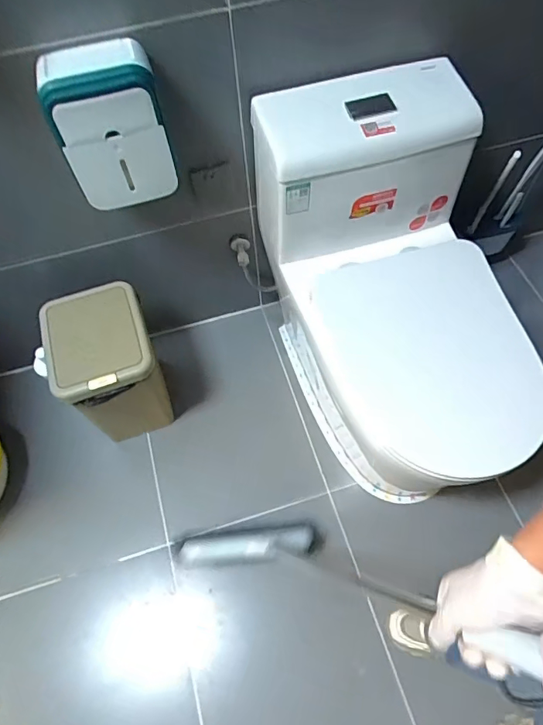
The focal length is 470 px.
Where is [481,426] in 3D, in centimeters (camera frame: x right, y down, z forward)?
(39.6, 12.0, 88.3)

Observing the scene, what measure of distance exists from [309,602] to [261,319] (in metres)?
0.763

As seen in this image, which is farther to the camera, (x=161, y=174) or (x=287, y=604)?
(x=287, y=604)

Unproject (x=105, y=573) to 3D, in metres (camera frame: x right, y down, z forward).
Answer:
(-0.392, 0.499, 1.106)

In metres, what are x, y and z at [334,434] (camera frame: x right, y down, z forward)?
(0.162, 0.186, 1.204)

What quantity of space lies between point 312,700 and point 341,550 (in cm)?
30.7

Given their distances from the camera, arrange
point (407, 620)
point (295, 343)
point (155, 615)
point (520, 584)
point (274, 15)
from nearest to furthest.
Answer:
point (520, 584), point (274, 15), point (407, 620), point (155, 615), point (295, 343)

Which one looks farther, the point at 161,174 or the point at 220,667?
the point at 220,667

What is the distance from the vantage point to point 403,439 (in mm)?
885

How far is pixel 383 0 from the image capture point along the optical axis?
2.729 feet

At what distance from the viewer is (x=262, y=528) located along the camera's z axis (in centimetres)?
108.5

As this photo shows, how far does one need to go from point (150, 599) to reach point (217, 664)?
0.204 m

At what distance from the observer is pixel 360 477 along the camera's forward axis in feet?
3.806

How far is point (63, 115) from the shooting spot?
68.2cm

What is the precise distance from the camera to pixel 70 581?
108.8 cm

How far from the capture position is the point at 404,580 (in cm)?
104.3

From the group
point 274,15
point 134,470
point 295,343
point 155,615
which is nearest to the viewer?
point 274,15

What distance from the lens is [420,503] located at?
1.131 metres

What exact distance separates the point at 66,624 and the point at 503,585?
105.5cm

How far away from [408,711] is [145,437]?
2.803ft

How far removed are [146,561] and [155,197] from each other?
811 mm

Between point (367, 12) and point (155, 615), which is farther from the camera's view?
point (155, 615)

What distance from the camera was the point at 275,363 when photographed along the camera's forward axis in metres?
1.412
